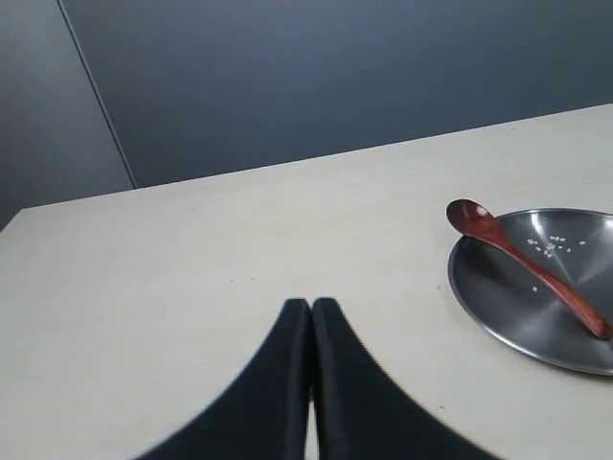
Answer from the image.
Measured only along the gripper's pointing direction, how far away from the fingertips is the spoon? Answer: Approx. 0.324 m.
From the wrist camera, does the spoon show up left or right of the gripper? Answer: Easy: right.
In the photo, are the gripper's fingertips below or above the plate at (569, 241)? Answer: In the photo, the gripper's fingertips are below the plate at (569, 241).
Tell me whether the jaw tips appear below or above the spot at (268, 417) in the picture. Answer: The jaw tips appear above the spot at (268, 417) in the picture.
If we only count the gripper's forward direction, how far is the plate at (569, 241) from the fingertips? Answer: Approx. 0.304 m.
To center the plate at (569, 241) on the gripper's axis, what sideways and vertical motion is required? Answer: Move 0.245 m to the right and 0.113 m down.
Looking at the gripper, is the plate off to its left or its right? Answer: right
